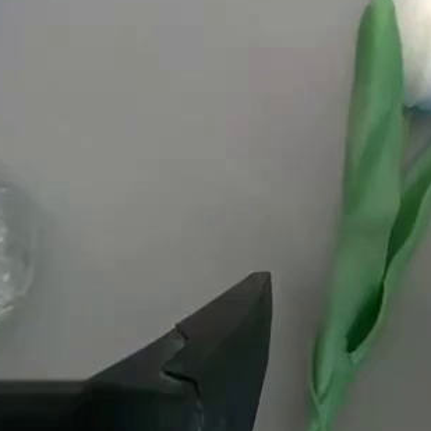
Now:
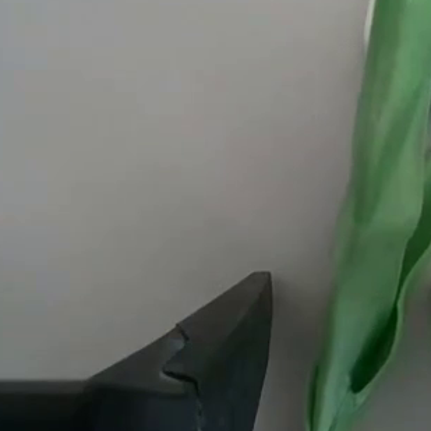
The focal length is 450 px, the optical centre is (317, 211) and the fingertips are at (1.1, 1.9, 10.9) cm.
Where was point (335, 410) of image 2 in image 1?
[333, 366]
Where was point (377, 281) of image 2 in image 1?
[370, 263]
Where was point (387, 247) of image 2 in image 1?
[371, 235]
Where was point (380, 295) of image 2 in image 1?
[368, 272]
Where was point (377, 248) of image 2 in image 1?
[363, 236]
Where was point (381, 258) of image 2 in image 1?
[367, 244]
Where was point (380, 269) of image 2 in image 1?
[367, 253]
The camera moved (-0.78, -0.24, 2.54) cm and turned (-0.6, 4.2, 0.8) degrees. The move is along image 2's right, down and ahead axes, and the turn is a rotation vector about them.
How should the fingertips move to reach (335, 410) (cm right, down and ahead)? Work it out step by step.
Same point in image 1: (333, 366)
Lens distortion: small
Without the rotation = (333, 366) rotated by (0.6, -4.2, -0.8) degrees = (302, 361)
Parallax in y = 361 - 410 = -49 px
Pixels from centre = 361 - 211 = 150 px
Depth = (focal length * move down - pixels from centre * move ahead) / parallax = (450 * (-0.24) - 150 * 2.54) / (-49) = (-108 - 381) / (-49) = -489 / (-49) = 10.0 cm
Right of the camera = (x - centre x) * depth / focal length = (335 - 317) * 10.0 / 450 = 0.4 cm
Down from the camera = (y - centre y) * depth / focal length = (410 - 211) * 10.0 / 450 = 4.4 cm
From the fingertips = (right, down, depth) - fingertips = (0.4, 4.4, 10.0) - (1.1, 1.9, 10.9) = (-0.7, 2.5, -0.9) cm
Between the fingers? no
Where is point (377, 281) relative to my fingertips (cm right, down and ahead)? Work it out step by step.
Same point in image 1: (370, 263)
Lens distortion: small
Without the rotation = (370, 263) rotated by (0.6, -4.2, -0.8) degrees = (337, 257)
Parallax in x = 337 - 377 = -40 px
Pixels from centre = 337 - 317 = 20 px
Depth = (focal length * move right - pixels from centre * move ahead) / parallax = (450 * (-0.78) - 20 * 2.54) / (-40) = (-351 - 50.8) / (-40) = -401.8 / (-40) = 10.0 cm
Right of the camera = (x - centre x) * depth / focal length = (377 - 317) * 10.0 / 450 = 1.3 cm
Down from the camera = (y - centre y) * depth / focal length = (281 - 211) * 10.0 / 450 = 1.6 cm
From the fingertips = (right, down, depth) - fingertips = (1.3, 1.6, 10.0) - (1.1, 1.9, 10.9) = (0.2, -0.3, -0.9) cm
Between the fingers? yes
